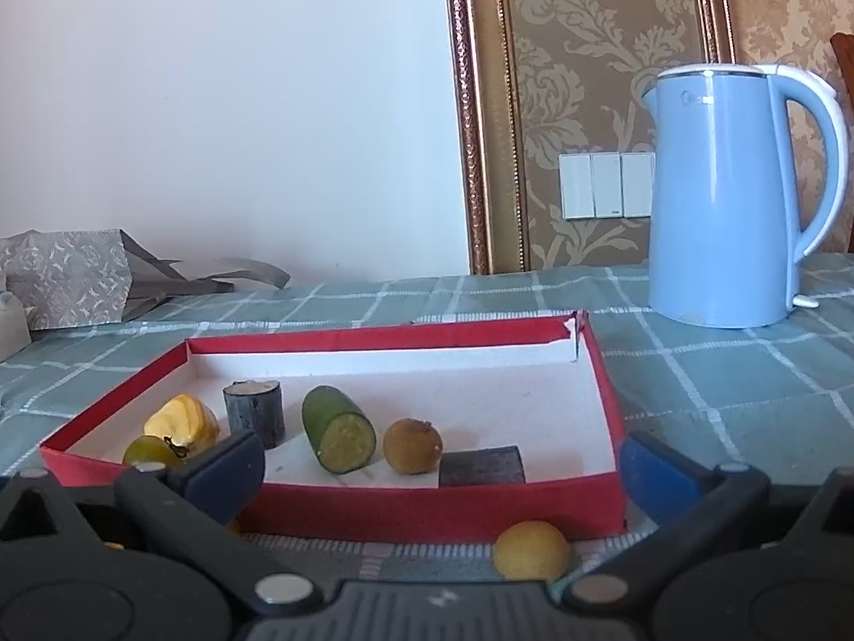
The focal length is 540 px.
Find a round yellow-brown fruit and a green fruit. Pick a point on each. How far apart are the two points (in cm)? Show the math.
Round yellow-brown fruit: pixel (412, 444), depth ≈ 26.8 cm
Green fruit: pixel (147, 447), depth ≈ 25.0 cm
Gap in the image plane ≈ 14.2 cm
Depth gap = 26.8 - 25.0 = 1.8 cm
Straight-line distance = √(gap in the image plane² + depth gap²) = √(14.2² + 1.8²) = 14.3 cm
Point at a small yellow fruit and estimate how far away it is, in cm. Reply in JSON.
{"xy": [532, 548], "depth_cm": 18.6}
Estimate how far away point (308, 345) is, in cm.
40.8
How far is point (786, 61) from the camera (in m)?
0.69
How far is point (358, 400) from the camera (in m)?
0.36
